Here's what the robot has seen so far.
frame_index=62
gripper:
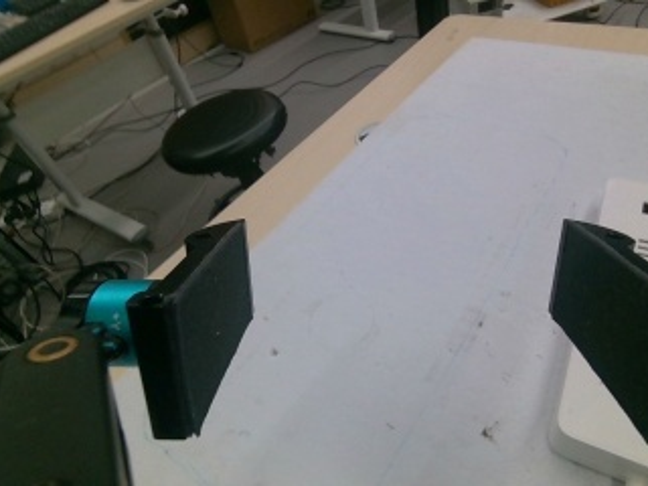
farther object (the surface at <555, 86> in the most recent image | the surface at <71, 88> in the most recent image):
the surface at <71, 88> in the most recent image
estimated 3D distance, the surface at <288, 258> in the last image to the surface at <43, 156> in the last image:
1.5 m
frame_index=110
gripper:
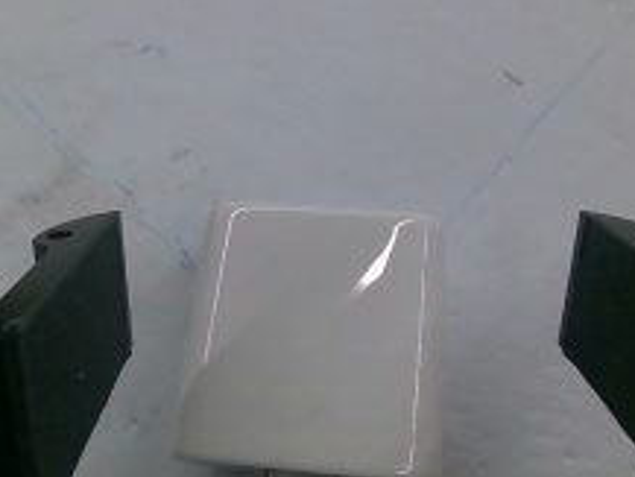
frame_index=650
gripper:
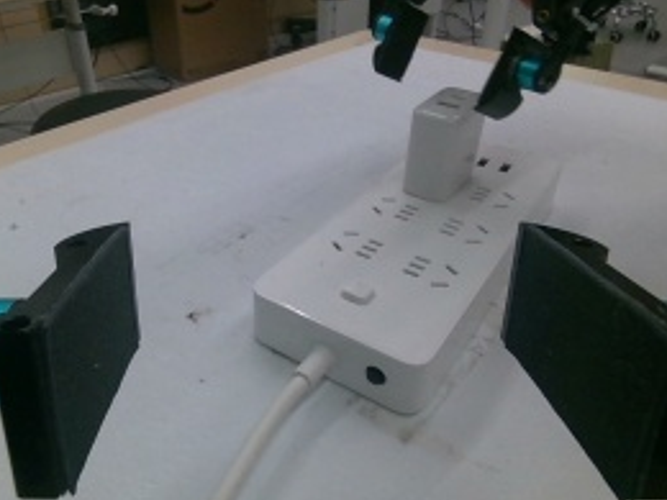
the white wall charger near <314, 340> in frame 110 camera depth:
0.1 m
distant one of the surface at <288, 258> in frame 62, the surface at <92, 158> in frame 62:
the surface at <92, 158> in frame 62
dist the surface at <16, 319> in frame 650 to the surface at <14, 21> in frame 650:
2.4 m
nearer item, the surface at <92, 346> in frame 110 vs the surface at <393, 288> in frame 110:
the surface at <92, 346> in frame 110
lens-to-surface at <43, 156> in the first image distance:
1.5 m
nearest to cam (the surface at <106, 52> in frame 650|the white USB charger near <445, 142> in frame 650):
the white USB charger near <445, 142> in frame 650
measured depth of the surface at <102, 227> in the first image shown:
1.7 m
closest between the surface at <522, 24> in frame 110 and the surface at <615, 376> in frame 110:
the surface at <615, 376> in frame 110
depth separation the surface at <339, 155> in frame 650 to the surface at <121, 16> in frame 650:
2.1 m
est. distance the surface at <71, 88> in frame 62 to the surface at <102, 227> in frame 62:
0.5 m
